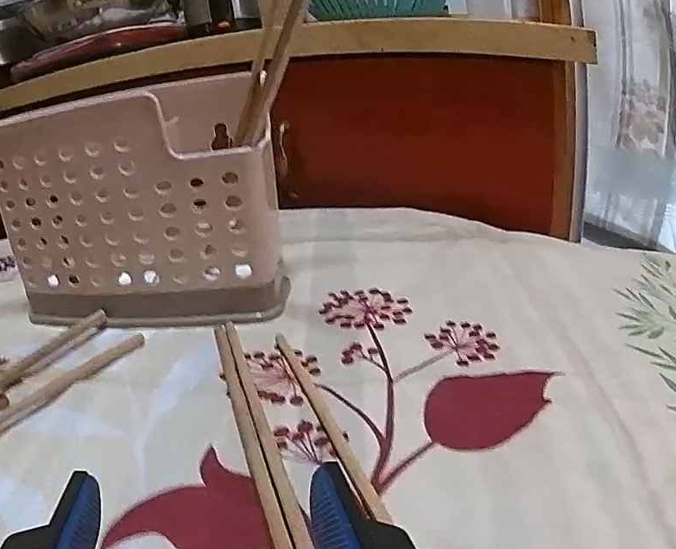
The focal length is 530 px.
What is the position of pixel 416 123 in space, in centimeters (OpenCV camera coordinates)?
(9.7, -17.4, 59.8)

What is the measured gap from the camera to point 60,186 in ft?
0.930

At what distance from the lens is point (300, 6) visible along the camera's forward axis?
0.741 feet

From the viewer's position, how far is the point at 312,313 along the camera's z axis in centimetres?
32.6

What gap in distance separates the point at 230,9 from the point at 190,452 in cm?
88.7

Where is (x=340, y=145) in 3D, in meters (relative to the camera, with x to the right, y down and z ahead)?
(0.008, -0.157, 0.637)

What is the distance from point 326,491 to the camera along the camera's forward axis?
10.3cm

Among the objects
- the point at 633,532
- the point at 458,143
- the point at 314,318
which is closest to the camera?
the point at 633,532

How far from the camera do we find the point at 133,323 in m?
0.316

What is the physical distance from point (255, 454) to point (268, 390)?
0.048 metres

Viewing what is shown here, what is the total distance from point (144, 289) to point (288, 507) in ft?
0.596

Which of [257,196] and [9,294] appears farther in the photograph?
[9,294]

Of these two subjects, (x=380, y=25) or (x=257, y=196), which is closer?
(x=257, y=196)

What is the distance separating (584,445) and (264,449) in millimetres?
144

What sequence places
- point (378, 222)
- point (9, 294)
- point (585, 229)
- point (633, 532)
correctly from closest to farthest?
1. point (633, 532)
2. point (9, 294)
3. point (378, 222)
4. point (585, 229)

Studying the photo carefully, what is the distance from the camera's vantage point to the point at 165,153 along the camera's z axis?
0.898ft

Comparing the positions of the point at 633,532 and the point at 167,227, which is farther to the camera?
the point at 167,227

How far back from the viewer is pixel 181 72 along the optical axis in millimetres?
646

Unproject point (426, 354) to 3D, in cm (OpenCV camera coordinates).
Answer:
(4.9, 4.1, 28.2)

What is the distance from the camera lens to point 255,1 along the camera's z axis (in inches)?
36.28

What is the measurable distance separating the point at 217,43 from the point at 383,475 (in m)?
0.569

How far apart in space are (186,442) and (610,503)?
186 mm

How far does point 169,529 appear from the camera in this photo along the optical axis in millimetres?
172
